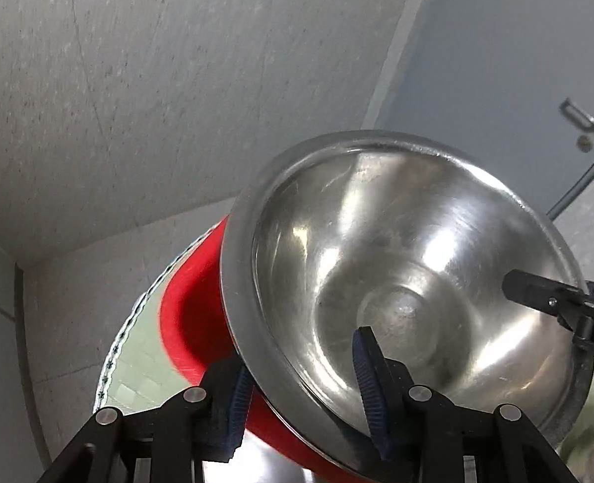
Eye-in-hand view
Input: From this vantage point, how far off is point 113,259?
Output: ~106.2 cm
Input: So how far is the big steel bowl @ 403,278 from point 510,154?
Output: ~76.2 cm
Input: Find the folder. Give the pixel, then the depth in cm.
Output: I can't find the folder in this picture.
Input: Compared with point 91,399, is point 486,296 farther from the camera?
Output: No
